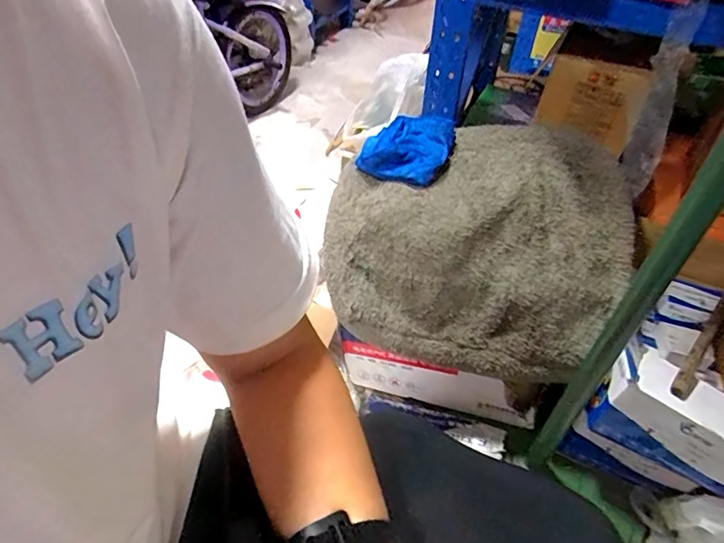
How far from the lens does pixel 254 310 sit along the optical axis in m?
0.327

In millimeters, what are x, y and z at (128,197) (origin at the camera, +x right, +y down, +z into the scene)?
(-101, -32, 210)

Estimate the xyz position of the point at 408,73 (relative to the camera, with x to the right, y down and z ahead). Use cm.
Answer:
(11.0, -47.3, 116.8)

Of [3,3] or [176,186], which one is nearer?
[3,3]

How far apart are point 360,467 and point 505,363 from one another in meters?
0.607

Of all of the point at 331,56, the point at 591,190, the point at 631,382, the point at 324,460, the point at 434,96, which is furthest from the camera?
the point at 331,56

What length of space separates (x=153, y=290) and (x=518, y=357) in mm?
738

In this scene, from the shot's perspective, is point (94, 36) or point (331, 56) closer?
point (94, 36)

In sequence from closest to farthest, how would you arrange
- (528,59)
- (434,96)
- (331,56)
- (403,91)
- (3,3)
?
(3,3) → (434,96) → (403,91) → (528,59) → (331,56)

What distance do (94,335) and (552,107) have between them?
1.105m

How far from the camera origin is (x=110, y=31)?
18.1cm

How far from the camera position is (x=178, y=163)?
220 millimetres

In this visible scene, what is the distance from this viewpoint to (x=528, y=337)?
0.857 meters

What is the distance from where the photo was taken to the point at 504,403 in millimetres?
1000

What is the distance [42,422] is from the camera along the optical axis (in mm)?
219

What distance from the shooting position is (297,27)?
200.1cm

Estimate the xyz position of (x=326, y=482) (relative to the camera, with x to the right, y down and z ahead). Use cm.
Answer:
(-2.3, 13.6, 31.6)

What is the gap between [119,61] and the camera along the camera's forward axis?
0.607ft

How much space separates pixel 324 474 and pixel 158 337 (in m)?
0.137

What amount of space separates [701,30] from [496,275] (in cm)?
44.1

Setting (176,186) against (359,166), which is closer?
(176,186)

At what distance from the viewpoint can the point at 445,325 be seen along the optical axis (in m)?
0.898
